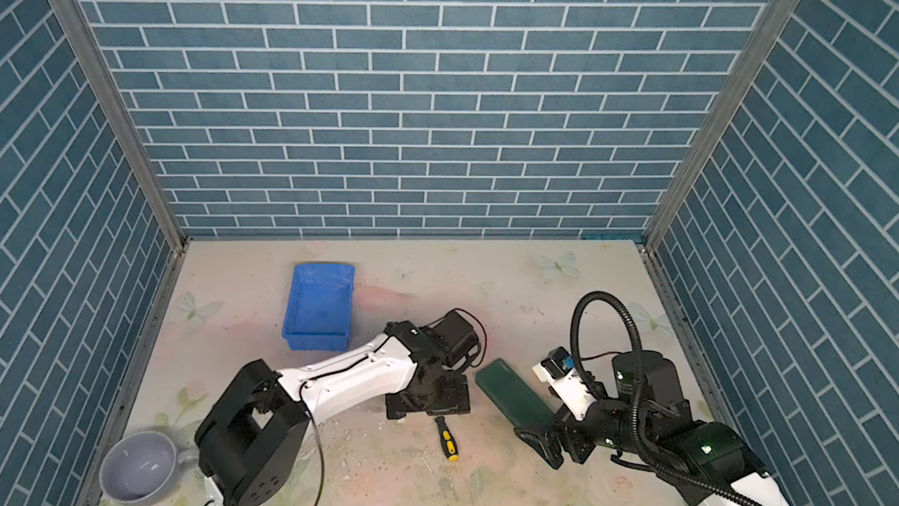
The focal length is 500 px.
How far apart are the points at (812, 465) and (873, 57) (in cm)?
61.5
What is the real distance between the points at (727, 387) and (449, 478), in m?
0.61
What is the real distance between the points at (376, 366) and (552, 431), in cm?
26.2
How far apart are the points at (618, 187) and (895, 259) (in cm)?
55.4
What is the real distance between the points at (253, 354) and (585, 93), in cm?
85.2
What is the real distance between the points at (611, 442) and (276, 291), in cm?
75.8
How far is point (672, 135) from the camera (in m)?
1.05
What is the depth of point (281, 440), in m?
0.47
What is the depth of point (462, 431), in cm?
92.6
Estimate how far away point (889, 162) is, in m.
0.67
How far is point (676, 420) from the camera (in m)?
0.57
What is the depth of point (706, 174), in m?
1.08
